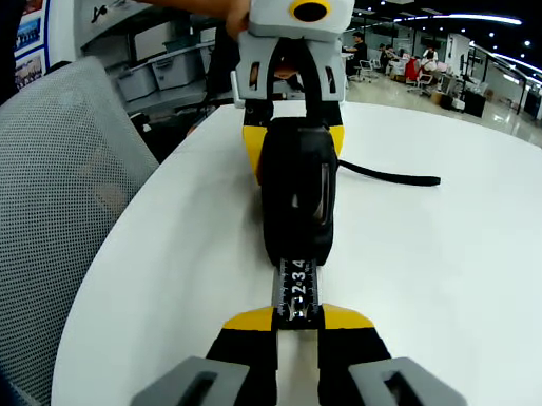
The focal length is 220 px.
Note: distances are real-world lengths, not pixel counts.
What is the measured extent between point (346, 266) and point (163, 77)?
1496 mm

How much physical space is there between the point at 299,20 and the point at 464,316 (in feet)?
0.799

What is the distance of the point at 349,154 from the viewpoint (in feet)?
0.885

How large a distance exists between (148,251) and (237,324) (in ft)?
0.426

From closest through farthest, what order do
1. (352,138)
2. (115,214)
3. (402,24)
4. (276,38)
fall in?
(276,38) → (115,214) → (352,138) → (402,24)

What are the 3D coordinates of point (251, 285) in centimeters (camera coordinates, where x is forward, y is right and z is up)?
(14.6, -1.4, -5.6)

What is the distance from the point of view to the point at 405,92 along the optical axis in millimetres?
3599

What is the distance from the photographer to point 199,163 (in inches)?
11.01

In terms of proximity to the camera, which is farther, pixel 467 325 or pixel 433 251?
pixel 433 251

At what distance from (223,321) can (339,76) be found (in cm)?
20.8

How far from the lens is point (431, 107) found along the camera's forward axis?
2.969 meters

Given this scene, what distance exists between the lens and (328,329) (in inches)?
3.06

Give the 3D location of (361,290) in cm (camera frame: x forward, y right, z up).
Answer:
(13.3, 5.9, -6.0)

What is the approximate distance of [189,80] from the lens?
3.755 feet

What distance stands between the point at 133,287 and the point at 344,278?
163mm

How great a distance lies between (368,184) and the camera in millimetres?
220

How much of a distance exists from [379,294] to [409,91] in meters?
5.244

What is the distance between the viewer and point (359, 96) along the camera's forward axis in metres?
3.175

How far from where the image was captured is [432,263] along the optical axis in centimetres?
13.7

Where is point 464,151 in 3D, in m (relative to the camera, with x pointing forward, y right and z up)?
(0.275, 0.336, 0.093)

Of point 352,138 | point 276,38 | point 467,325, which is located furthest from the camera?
point 352,138

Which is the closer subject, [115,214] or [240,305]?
[240,305]

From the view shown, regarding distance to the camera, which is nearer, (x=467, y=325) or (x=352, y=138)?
(x=467, y=325)
